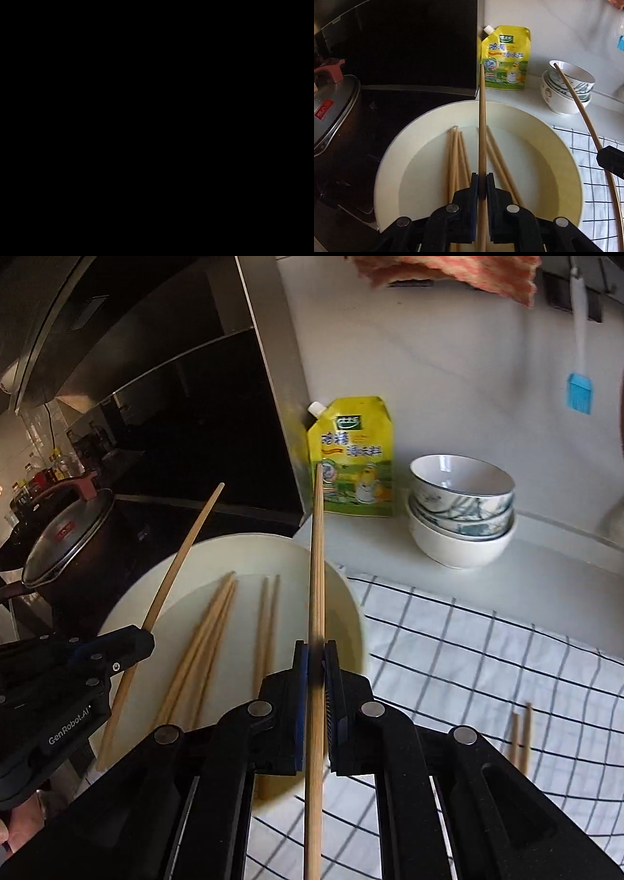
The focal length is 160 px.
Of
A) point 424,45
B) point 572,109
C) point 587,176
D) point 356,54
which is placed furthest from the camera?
point 356,54

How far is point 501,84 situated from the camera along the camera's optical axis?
1.372 ft

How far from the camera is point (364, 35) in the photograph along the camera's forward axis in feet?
1.073

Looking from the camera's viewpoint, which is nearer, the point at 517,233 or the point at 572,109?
the point at 517,233

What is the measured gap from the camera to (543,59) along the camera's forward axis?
37.0cm

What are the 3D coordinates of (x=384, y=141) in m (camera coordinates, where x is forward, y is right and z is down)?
(0.273, -0.163, 0.027)

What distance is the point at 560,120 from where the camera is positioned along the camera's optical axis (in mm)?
355

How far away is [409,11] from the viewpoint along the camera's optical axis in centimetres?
27.1

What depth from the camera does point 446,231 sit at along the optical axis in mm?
60

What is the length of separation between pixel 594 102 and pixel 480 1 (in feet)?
1.471

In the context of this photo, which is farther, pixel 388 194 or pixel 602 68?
pixel 602 68

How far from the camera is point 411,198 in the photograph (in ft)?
0.724

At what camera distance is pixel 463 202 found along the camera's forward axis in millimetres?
86

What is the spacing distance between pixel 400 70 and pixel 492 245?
18.24 inches

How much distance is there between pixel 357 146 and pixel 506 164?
0.250 meters

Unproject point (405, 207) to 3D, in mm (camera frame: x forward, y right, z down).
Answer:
(211, -102, 124)

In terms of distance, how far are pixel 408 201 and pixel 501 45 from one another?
1.301 feet

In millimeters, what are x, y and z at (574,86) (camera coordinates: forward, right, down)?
(266, 213, -85)

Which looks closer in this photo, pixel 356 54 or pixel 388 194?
pixel 388 194

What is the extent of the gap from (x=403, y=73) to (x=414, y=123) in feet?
0.813

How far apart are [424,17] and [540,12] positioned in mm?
267

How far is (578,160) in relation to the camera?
272 millimetres

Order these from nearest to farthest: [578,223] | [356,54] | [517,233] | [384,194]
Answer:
[517,233]
[578,223]
[384,194]
[356,54]
